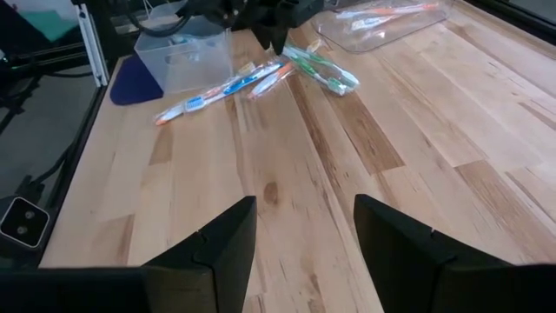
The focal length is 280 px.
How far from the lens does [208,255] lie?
0.062 meters

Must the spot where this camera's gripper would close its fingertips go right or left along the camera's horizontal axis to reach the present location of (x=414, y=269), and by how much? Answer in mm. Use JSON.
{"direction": "right", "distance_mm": 21}

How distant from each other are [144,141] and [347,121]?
0.284m

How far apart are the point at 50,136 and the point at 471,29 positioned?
2.358 ft

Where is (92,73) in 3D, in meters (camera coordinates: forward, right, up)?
(0.557, -0.383, 0.165)

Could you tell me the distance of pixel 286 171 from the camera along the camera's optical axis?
0.329m

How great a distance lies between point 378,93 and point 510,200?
207 millimetres

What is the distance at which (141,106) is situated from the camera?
0.458m

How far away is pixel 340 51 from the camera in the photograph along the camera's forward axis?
497 millimetres

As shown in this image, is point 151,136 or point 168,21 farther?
point 168,21

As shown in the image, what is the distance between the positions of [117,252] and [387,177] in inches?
11.53

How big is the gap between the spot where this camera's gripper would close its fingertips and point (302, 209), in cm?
18.7

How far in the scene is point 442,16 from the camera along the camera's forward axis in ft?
1.752

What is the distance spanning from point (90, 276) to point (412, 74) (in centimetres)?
47.0

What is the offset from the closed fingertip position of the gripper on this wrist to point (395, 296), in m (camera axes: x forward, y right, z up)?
(-0.033, 0.020, -0.020)

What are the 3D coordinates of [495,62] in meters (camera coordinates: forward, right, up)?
(0.420, 0.317, 0.142)

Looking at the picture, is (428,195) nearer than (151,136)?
Yes

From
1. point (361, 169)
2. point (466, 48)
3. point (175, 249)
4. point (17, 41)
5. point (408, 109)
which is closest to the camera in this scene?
point (175, 249)

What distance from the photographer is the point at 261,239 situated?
0.276m

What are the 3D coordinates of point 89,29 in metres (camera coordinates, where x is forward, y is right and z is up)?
(0.522, -0.364, 0.236)

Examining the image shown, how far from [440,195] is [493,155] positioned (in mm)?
87

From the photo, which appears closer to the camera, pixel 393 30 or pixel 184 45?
pixel 184 45

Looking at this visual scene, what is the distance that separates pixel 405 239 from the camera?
70mm

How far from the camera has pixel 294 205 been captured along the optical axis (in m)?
0.297

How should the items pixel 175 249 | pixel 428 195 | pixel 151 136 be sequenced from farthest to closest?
pixel 151 136 > pixel 428 195 > pixel 175 249

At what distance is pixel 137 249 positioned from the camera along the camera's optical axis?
285mm

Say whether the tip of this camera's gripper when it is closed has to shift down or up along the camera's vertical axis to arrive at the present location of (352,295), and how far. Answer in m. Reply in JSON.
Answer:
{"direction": "down", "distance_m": 0.096}
